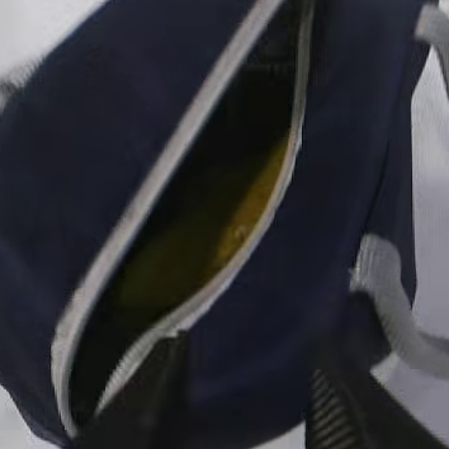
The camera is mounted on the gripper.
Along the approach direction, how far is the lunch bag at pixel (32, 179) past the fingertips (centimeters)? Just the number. 9.4
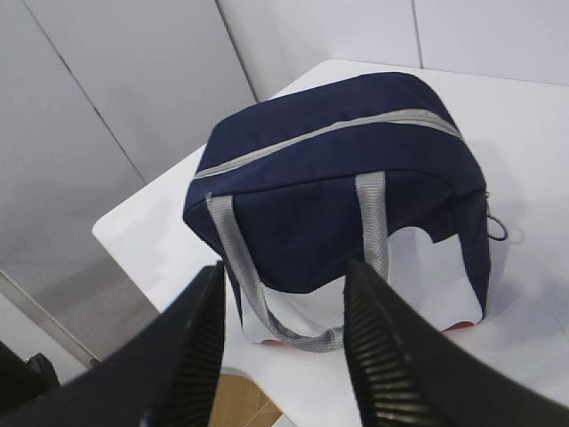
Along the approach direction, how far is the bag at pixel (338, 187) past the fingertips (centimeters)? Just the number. 17.5
